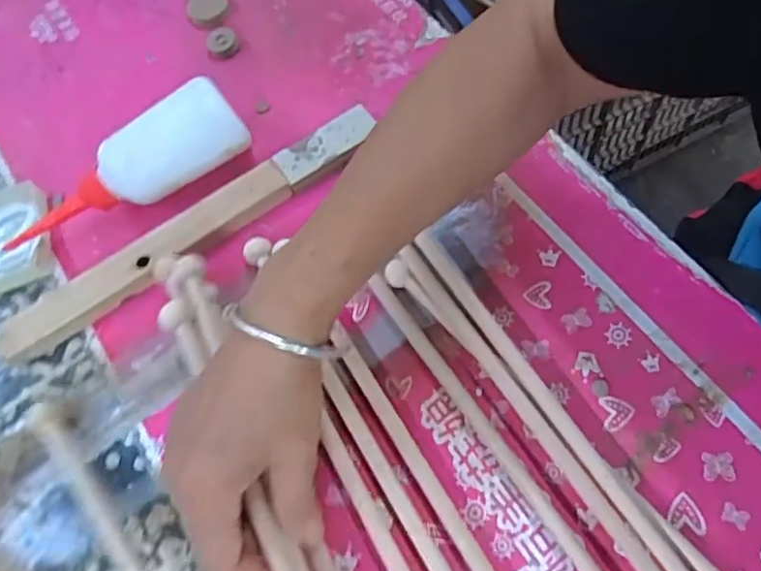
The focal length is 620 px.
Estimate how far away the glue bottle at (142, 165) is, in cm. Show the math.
Edges: (6, 251), (229, 102)
Physical span ≈ 19.2 cm
Span in pixels = √((229 − 6)² + (251 − 102)²) = 268 px
Depth = focal length × physical span ÷ span in pixels = 620 × 19.2 ÷ 268 = 44.4 cm
